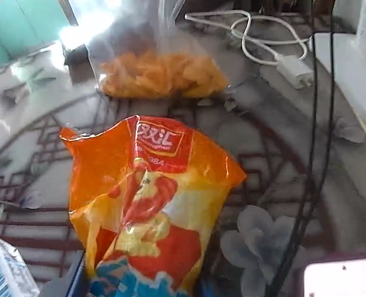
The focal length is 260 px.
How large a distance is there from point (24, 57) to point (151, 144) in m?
0.541

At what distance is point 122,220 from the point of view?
103mm

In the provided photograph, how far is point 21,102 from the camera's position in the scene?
1.231 ft

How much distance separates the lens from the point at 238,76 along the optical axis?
327mm

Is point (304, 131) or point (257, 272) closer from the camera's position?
point (257, 272)

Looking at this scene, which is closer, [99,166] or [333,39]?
[99,166]

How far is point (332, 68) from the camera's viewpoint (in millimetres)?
299

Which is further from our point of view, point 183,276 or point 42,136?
point 42,136

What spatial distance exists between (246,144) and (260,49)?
182mm

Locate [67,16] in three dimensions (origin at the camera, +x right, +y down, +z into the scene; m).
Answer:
(-0.423, -0.543, 0.877)

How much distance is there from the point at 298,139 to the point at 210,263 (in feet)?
0.502

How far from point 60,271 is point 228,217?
15.5cm

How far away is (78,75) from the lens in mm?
386

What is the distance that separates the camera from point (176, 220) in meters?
0.103

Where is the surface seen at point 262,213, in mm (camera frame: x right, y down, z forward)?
(68, 52, 210)

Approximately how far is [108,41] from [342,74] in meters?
0.305

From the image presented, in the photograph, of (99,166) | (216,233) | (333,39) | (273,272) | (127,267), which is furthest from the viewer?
(333,39)

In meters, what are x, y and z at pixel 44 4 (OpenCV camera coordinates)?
(-1.209, -1.431, 1.980)

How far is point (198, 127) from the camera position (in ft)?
0.911

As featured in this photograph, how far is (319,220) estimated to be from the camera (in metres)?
0.199

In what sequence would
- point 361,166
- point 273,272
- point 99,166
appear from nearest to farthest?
point 99,166
point 273,272
point 361,166

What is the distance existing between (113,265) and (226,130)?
0.204 meters

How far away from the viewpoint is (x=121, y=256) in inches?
3.65
